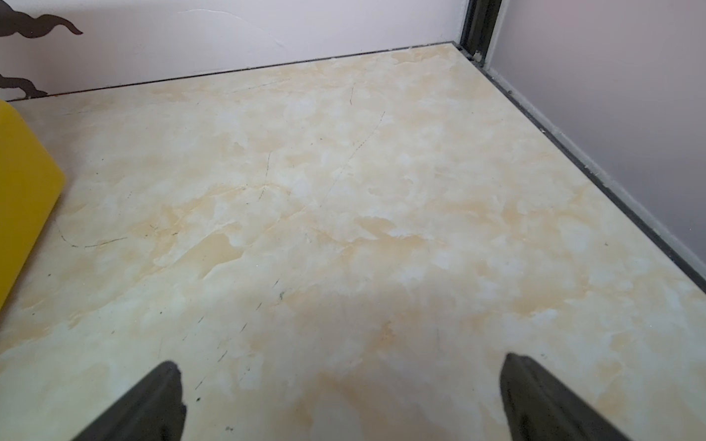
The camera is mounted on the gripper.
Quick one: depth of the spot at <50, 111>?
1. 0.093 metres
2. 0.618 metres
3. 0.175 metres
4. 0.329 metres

4. 0.329 metres

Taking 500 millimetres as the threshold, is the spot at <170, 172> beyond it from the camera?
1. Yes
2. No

2. No

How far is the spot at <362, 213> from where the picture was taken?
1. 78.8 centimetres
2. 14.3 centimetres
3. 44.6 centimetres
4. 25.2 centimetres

4. 25.2 centimetres

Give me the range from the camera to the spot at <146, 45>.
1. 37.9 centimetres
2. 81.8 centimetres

1. 37.9 centimetres

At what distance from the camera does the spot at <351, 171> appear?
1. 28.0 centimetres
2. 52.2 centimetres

1. 28.0 centimetres

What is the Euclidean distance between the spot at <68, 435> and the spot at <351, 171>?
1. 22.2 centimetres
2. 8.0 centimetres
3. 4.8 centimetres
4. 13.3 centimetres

1. 22.2 centimetres

